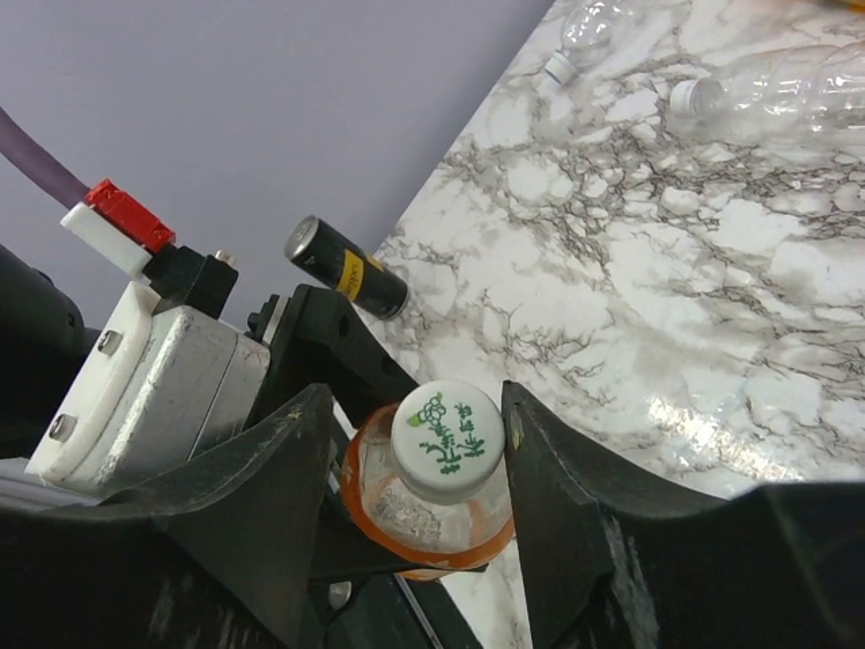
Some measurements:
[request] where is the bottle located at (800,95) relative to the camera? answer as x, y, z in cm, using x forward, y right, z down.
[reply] (38.9, 27.1, -17.2)
